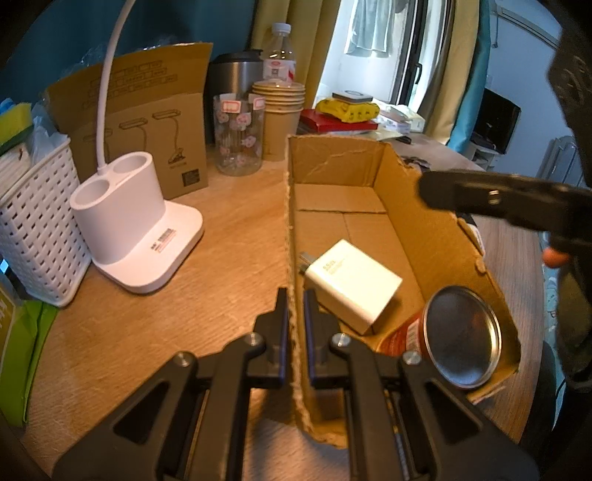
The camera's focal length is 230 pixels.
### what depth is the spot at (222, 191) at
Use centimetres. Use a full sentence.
The spot at (222, 191) lies at roughly 25.7cm from the camera.

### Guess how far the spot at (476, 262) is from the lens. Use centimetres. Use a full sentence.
The spot at (476, 262) is at a depth of 11.4cm.

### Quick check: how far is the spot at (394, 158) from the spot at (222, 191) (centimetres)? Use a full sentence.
The estimated distance from the spot at (222, 191) to the spot at (394, 158) is 20.3cm.

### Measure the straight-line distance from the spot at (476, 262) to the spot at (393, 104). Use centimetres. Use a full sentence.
The distance of the spot at (476, 262) from the spot at (393, 104) is about 117.6cm.

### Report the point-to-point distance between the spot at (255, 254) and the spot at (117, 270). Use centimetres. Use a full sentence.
The actual distance between the spot at (255, 254) and the spot at (117, 270) is close to 12.4cm.

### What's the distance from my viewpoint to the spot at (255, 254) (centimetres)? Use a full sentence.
From the lens, the spot at (255, 254) is about 19.3cm away.

